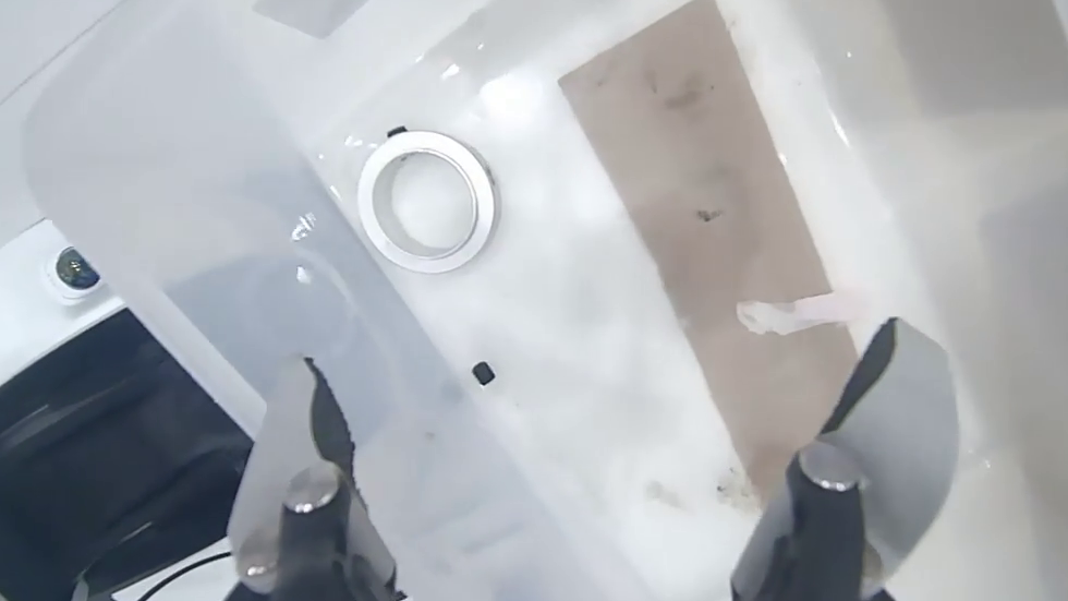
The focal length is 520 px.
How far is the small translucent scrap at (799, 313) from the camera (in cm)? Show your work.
True span ≈ 4.9 cm
Endpoints: (740, 322), (862, 305)
Span in pixels = √((862 − 740)² + (322 − 305)²) = 123 px
Depth = focal length × true span / span in pixels = 520 × 4.9 / 123 = 20.7 cm
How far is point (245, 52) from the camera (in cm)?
11.4
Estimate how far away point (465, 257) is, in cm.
18.9
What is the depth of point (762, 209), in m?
0.194
